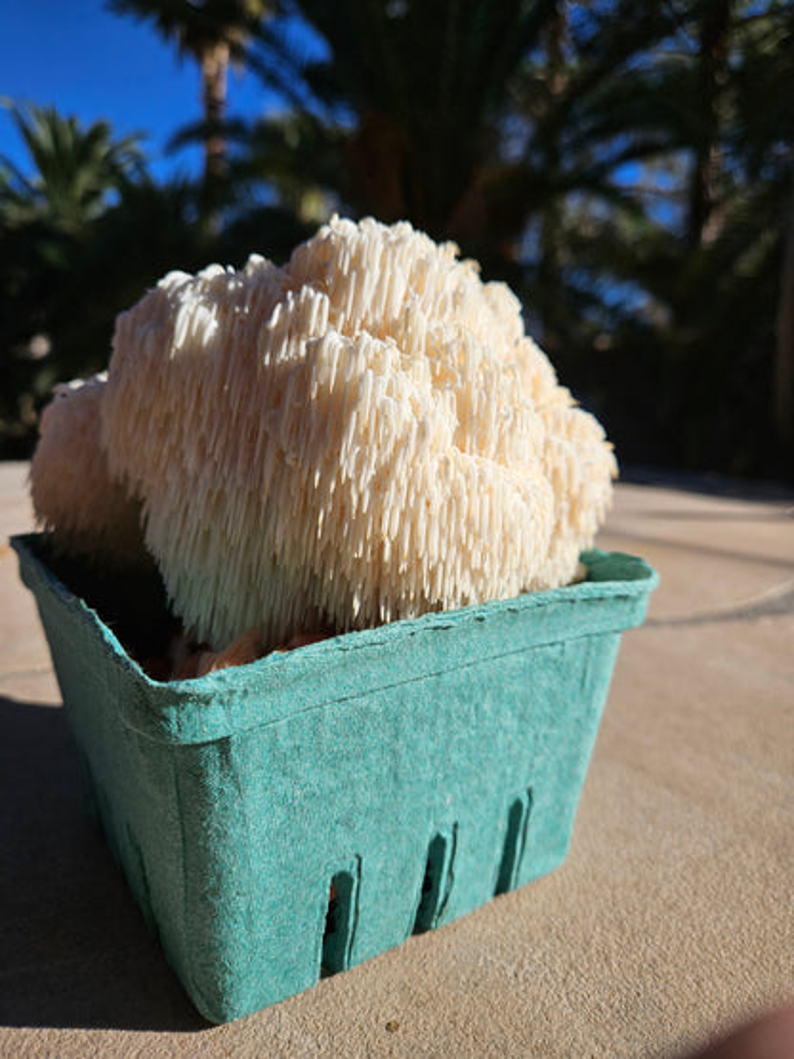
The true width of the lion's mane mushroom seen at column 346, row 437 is thirteen centimetres.
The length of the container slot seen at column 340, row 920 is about three centimetres.
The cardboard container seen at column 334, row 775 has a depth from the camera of twenty-five centimetres.
